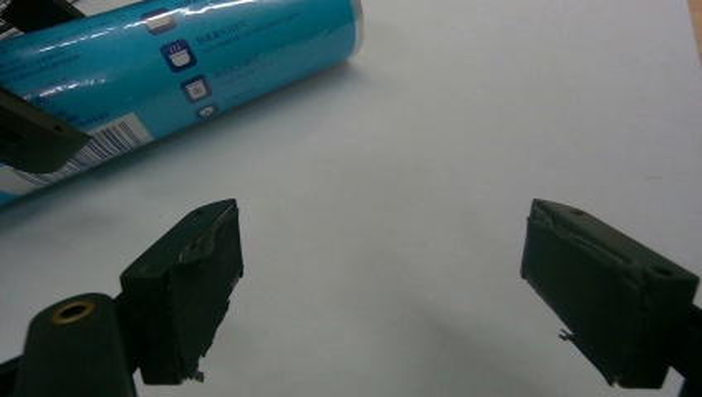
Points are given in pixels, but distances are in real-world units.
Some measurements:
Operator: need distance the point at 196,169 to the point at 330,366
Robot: 11.3 cm
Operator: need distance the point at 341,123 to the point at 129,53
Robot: 10.0 cm
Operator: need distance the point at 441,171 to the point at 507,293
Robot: 6.4 cm
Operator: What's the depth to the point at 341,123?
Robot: 19.4 cm
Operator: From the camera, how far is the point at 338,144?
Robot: 18.5 cm
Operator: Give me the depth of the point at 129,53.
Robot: 15.0 cm
